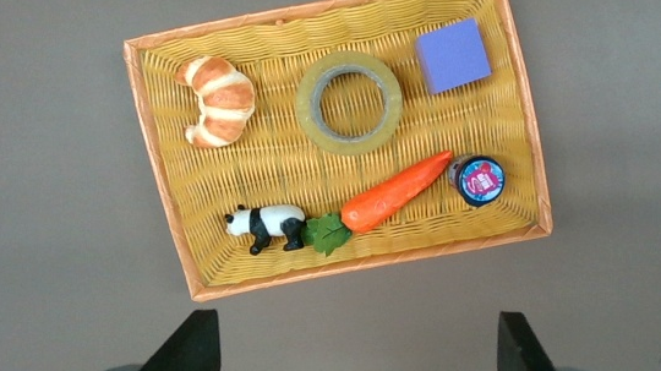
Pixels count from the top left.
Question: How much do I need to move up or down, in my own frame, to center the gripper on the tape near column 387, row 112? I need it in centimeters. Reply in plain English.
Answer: I'd say 8.4 cm up.

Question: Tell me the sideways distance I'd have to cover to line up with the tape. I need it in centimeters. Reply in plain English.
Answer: Best guess: 0.9 cm right.

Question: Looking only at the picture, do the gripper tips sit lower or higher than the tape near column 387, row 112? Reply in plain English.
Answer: In the picture, the gripper tips appear lower than the tape near column 387, row 112.

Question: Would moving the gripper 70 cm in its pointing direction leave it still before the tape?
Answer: no

